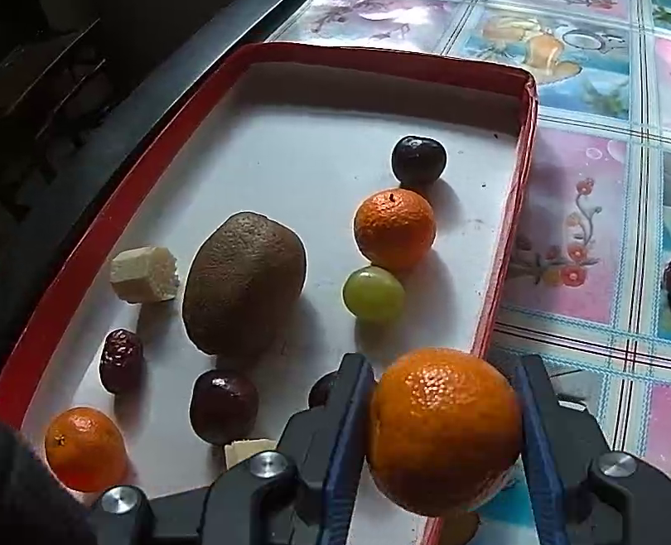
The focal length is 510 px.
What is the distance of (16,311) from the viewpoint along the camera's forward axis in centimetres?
25.5

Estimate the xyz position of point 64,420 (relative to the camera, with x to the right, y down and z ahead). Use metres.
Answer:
(-0.113, 0.060, 0.182)

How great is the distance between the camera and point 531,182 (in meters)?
0.248

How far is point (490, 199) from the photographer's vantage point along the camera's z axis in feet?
0.797

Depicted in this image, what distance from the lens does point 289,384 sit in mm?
206

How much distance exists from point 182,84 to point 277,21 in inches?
4.16

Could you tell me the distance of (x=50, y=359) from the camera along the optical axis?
229 millimetres

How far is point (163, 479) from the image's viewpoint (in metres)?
0.192

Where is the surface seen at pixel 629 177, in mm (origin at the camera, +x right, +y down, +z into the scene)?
(156, -50, 236)

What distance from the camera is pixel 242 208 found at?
0.269 m

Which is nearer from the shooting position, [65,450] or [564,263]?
[65,450]

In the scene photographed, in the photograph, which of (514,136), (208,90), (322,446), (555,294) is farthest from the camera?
(208,90)

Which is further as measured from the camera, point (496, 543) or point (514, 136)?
point (514, 136)

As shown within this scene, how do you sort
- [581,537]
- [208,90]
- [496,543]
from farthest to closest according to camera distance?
1. [208,90]
2. [496,543]
3. [581,537]

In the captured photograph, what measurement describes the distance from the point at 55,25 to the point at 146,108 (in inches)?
60.11

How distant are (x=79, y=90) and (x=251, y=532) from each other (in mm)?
1429

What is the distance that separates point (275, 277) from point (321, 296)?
34 millimetres

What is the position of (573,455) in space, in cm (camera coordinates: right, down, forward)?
(4.0, 3.3, 7.8)

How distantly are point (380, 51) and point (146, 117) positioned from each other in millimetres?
172

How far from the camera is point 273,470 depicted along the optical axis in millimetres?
82

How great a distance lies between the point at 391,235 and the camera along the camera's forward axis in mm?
209

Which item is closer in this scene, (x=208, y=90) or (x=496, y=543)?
(x=496, y=543)

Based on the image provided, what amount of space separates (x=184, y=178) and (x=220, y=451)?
0.161 metres
